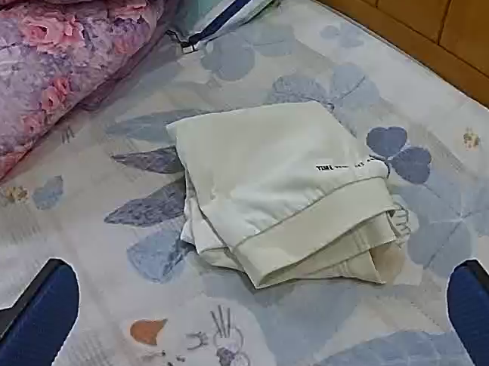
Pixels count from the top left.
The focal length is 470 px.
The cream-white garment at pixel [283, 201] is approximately 30.5 cm in width.
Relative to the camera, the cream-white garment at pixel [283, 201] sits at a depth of 66.4 cm.
